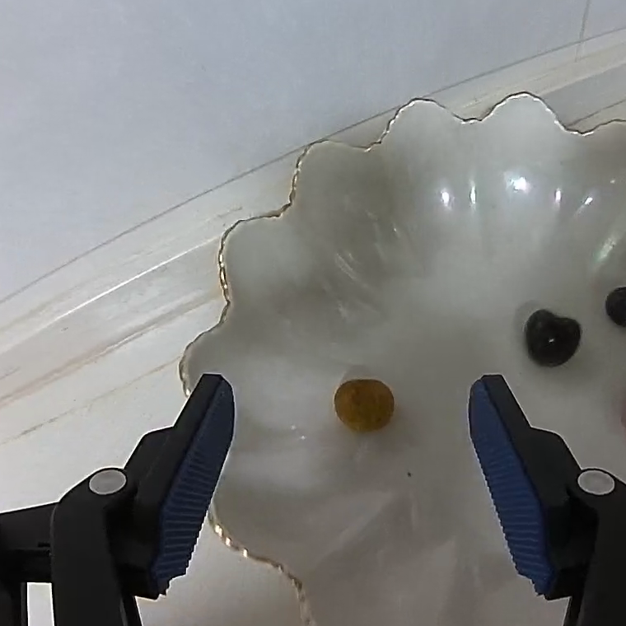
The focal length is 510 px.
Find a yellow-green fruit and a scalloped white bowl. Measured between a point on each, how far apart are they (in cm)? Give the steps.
Yellow-green fruit: pixel (363, 404), depth ≈ 22.3 cm
Scalloped white bowl: pixel (408, 259), depth ≈ 27.7 cm
Gap in the image plane ≈ 7.0 cm
Depth gap = 27.7 − 22.3 = 5.4 cm
Distance = √(gap in the image plane² + depth gap²) = √(7.0² + 5.4²) = 8.8 cm
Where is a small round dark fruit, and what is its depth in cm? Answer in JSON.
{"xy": [551, 337], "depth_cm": 22.8}
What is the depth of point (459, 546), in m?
0.198
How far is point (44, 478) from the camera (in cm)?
23.8
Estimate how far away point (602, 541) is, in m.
0.060
